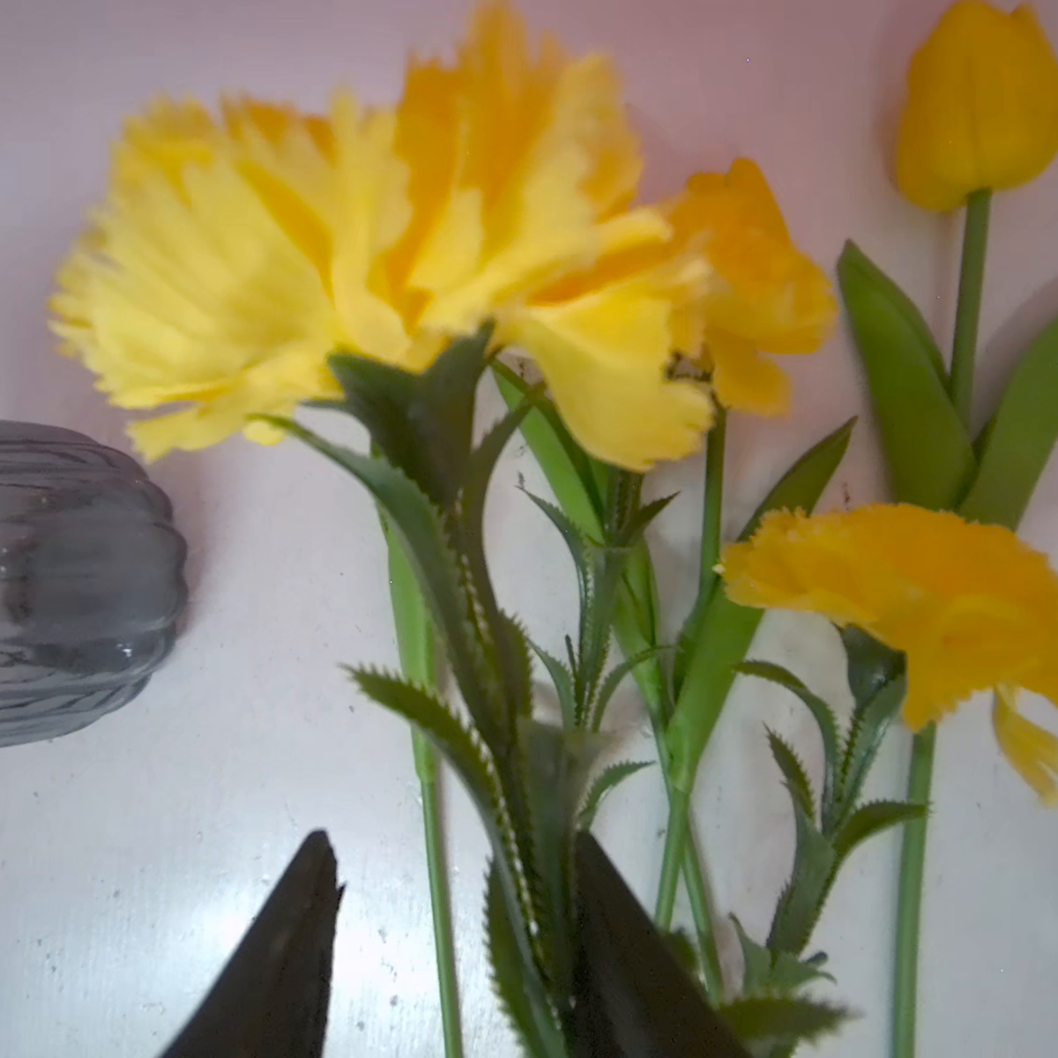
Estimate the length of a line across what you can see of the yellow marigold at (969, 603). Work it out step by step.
Physical span: about 3.5 cm
Edge pixels: (907, 690), (1017, 538)
Span in pixels = sqrt((1017 - 907)^2 + (690 - 538)^2) = 188 px
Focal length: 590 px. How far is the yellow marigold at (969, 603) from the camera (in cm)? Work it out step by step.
Distance from the camera = focal length * physical span / span in pixels = 590 * 3.5 / 188 = 11.0 cm
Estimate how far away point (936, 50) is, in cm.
15.4
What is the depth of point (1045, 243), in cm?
16.7
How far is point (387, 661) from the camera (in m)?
0.210
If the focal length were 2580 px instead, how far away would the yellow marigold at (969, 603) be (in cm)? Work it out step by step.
Distance from the camera = focal length * physical span / span in pixels = 2580 * 3.5 / 188 = 48.0 cm
